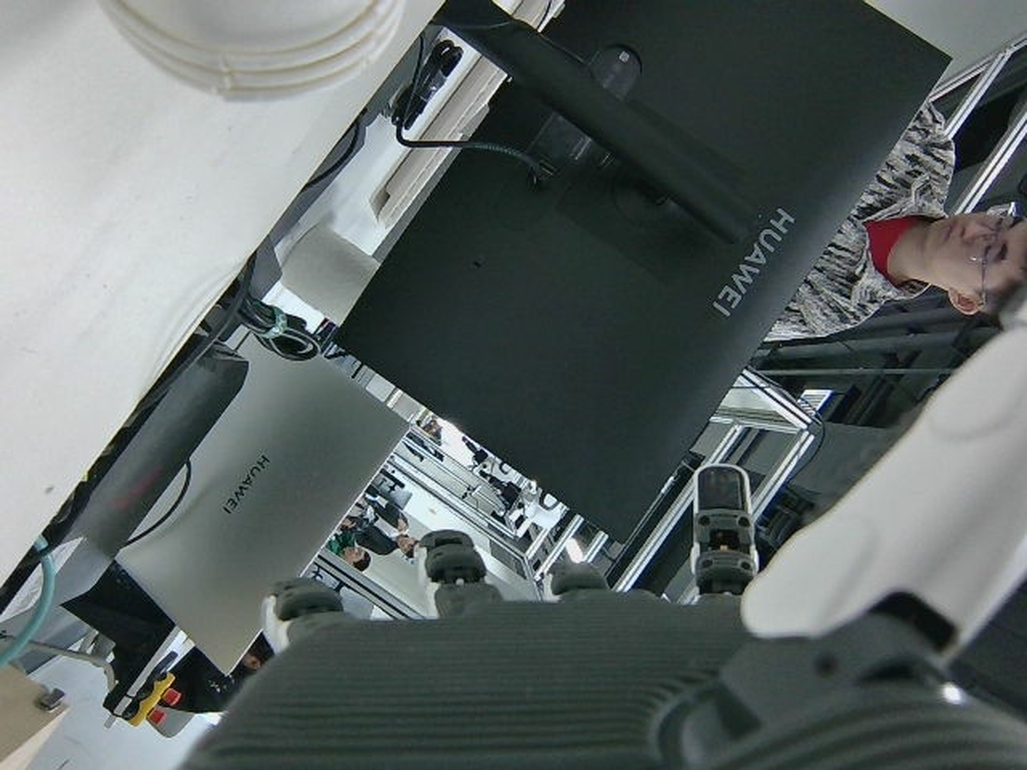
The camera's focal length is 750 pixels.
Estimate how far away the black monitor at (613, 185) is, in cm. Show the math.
True size ≈ 30.8 cm
Opposite edges: (493, 104), (786, 301)
Apparent size = √((786 − 493)² + (301 − 104)²) = 353 px
Depth = focal length × true size ÷ apparent size = 750 × 30.8 ÷ 353 = 65.4 cm
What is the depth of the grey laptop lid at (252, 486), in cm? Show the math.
True size ≈ 31.7 cm
Opposite edges: (162, 609), (338, 370)
Apparent size = √((338 − 162)² + (609 − 370)²) = 297 px
Depth = focal length × true size ÷ apparent size = 750 × 31.7 ÷ 297 = 80.1 cm
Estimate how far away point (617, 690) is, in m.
0.079
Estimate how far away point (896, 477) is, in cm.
7.5
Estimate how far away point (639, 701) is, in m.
0.077
